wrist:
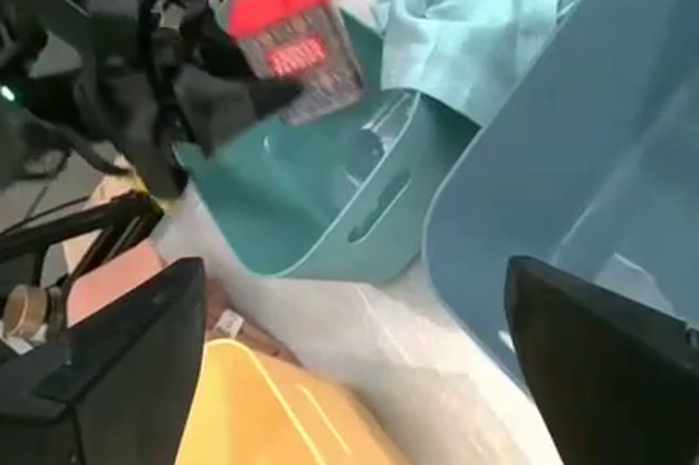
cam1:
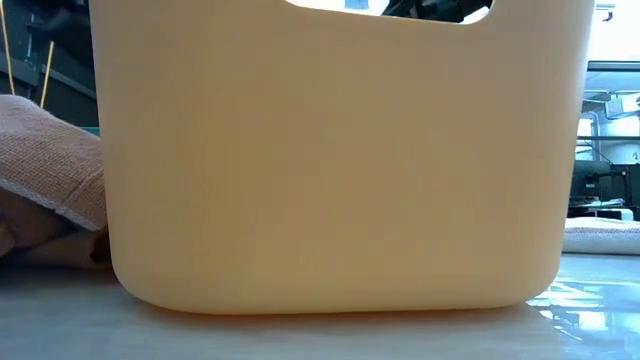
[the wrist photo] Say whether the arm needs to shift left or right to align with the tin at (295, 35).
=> Left.
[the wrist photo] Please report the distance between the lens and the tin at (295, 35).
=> Around 35.9cm.
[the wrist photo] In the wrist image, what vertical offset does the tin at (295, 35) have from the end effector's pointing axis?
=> Up by 1.3cm.
